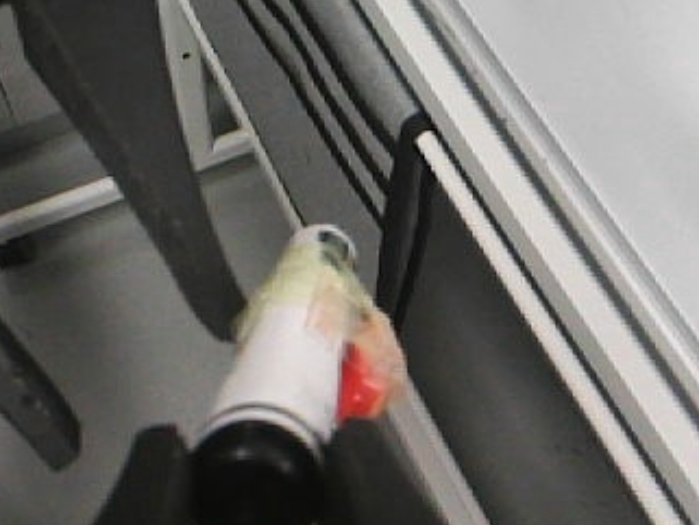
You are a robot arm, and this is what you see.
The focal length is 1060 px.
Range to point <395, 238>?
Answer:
64.6 cm
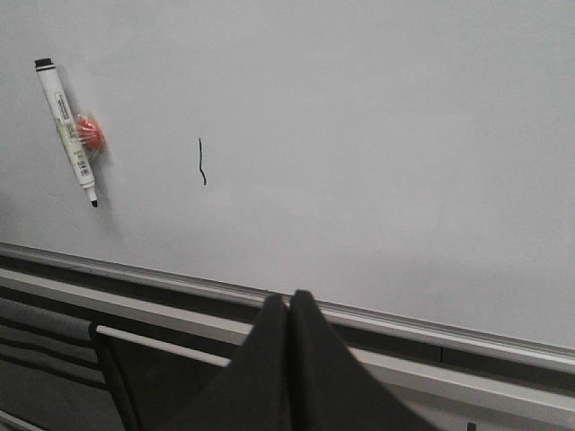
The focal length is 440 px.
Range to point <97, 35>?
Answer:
36.1 cm
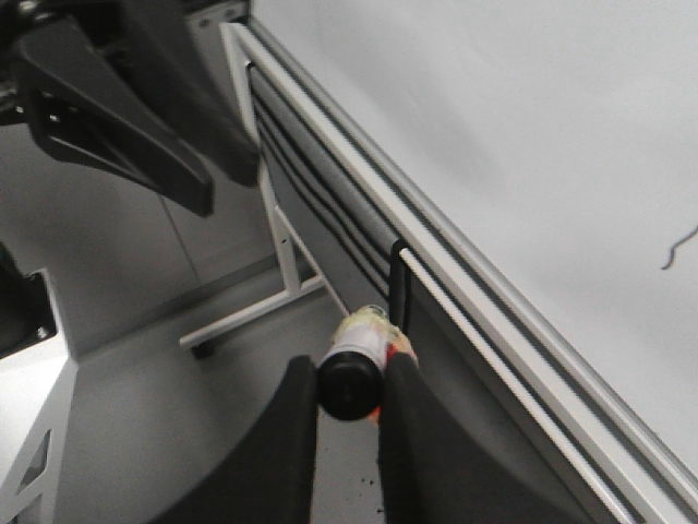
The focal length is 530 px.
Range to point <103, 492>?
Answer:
114.2 cm
